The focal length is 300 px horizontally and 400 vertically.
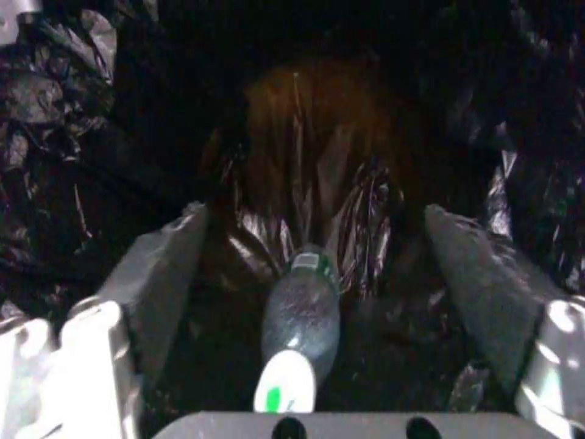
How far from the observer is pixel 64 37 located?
141 mm

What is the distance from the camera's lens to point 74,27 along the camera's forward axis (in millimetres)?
141

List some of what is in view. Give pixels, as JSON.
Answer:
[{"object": "clear bottle", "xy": [301, 313]}]

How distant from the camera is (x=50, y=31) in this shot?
0.137m
